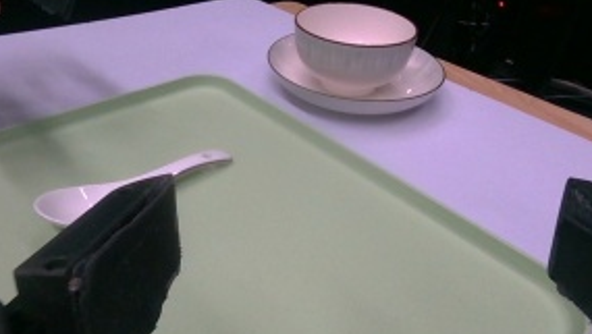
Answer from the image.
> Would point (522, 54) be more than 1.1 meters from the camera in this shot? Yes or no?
yes
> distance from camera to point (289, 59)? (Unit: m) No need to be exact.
0.47 meters
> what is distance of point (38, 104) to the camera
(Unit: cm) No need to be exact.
40 centimeters
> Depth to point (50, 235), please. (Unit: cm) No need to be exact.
28 centimeters
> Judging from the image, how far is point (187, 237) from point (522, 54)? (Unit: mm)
2043 millimeters
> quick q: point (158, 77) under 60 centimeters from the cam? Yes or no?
yes
